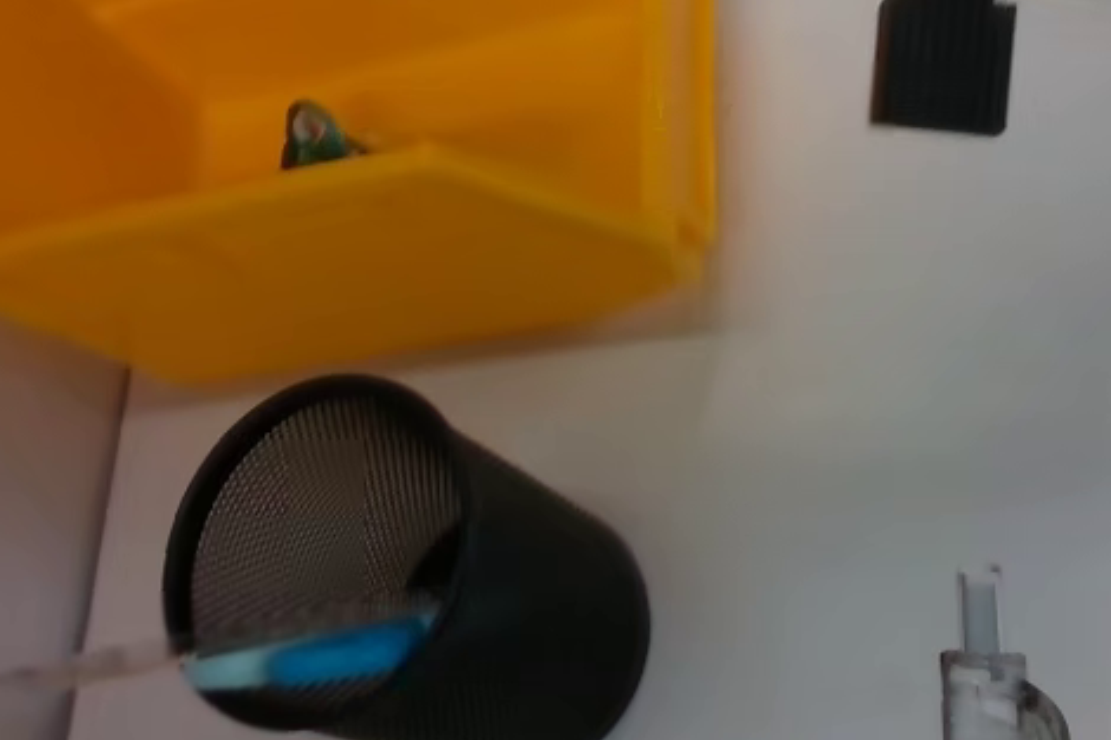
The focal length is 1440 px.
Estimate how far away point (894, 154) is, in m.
0.42
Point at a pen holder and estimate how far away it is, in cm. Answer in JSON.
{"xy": [343, 509], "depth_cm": 38.4}
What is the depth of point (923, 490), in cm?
38.5
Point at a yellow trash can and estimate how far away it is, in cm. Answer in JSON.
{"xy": [490, 1], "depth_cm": 47.6}
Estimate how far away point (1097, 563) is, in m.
0.36
